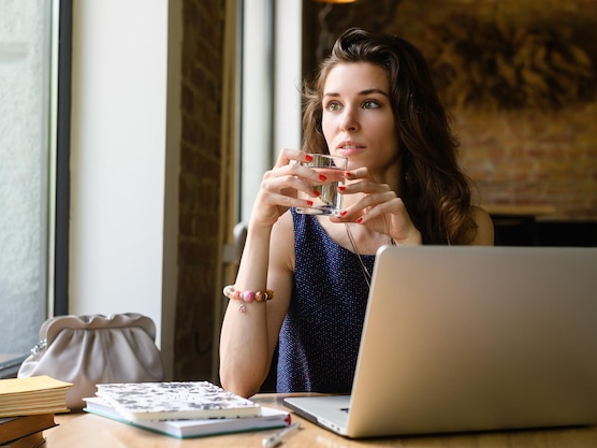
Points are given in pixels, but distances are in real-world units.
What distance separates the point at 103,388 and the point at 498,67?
522 cm

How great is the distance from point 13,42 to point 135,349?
0.76 metres

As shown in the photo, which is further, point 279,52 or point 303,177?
point 279,52

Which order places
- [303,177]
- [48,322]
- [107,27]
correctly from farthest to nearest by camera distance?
[107,27] → [48,322] → [303,177]

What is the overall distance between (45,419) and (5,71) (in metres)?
1.06

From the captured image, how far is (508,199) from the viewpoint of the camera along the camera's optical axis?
6.05m

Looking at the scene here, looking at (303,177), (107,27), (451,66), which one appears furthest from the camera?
(451,66)

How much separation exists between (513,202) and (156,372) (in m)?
4.63

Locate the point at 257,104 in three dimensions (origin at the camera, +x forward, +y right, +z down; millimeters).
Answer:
(4533, -213, -614)

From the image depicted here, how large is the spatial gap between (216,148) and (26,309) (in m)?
0.94

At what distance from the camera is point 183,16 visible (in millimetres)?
2305

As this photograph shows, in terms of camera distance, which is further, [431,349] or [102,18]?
[102,18]

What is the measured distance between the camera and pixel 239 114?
4.08 metres

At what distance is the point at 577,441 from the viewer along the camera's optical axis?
3.86 ft

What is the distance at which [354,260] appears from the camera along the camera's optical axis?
187 centimetres

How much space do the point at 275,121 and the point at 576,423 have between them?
3854 mm

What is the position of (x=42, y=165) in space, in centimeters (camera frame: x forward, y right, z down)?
(213, -62, -14)

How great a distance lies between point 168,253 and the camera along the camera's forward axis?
221 centimetres

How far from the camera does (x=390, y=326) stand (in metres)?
1.03

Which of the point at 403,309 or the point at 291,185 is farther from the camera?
the point at 291,185

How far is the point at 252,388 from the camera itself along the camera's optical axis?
5.73 feet

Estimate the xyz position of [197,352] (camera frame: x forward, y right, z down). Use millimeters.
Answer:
(2645, -305, 387)

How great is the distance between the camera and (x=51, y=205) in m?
2.16
